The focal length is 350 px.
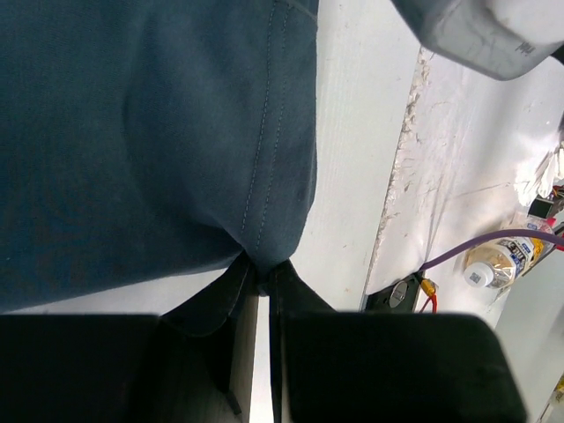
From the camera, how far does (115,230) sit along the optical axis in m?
0.13

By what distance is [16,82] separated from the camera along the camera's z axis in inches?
4.21

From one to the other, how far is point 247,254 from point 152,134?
2.26 inches

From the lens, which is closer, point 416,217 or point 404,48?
point 404,48

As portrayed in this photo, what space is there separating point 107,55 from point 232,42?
43 millimetres

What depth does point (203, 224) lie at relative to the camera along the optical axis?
0.14 metres

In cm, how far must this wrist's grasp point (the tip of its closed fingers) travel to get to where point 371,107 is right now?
13.7

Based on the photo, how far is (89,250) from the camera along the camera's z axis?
13.0 cm

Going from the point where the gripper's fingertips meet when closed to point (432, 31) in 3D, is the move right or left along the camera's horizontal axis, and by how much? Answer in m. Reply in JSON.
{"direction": "right", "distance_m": 0.037}

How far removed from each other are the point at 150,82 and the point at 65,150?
0.04 metres

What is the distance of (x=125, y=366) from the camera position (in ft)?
0.12

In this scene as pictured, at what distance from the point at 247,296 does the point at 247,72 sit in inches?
3.06

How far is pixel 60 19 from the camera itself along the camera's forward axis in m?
0.11

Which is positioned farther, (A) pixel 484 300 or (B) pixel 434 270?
(A) pixel 484 300

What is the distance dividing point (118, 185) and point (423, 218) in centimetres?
29.3

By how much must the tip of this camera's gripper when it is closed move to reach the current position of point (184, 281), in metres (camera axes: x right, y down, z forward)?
(-0.043, 0.017, 0.029)

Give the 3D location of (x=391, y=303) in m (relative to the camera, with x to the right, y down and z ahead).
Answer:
(0.120, 0.091, 0.362)

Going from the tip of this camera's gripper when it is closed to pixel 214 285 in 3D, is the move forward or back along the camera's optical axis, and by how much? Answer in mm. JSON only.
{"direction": "back", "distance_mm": 49}

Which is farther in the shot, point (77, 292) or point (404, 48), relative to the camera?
point (404, 48)

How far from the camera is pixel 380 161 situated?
0.26m

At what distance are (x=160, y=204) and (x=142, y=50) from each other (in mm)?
56

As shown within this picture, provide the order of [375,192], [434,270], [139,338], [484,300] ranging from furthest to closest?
1. [484,300]
2. [434,270]
3. [375,192]
4. [139,338]

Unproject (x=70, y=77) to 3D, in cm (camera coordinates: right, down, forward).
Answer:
(-7.0, -4.7, 11.5)

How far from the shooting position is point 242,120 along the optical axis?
12.4cm

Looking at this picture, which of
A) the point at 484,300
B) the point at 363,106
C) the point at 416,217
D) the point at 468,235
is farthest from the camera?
the point at 484,300

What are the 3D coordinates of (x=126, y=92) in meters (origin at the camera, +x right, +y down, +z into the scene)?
(-0.055, -0.046, 0.125)

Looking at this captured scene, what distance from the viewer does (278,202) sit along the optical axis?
12.9 cm
